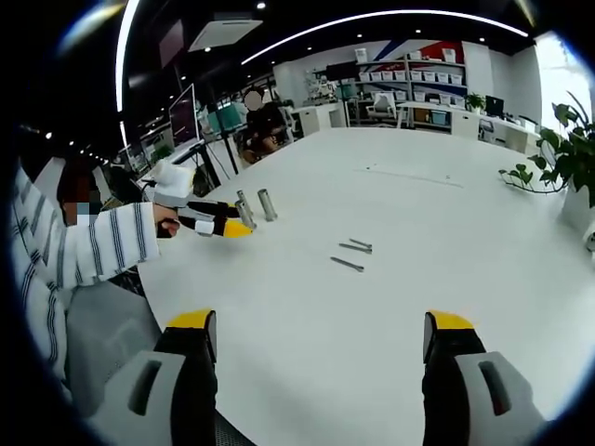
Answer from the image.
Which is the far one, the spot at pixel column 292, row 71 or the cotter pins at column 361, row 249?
The spot at pixel column 292, row 71 is further.
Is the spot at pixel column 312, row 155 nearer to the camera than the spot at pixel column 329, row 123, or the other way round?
I'd say the spot at pixel column 312, row 155.
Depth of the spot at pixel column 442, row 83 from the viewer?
I'd estimate 290.4 centimeters.
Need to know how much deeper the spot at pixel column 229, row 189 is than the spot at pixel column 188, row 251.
Roughly 23.4 centimeters.
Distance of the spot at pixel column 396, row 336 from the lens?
Its depth is about 17.3 centimeters.
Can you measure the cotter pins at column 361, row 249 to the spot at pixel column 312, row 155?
Best guess: 50.7 centimeters.
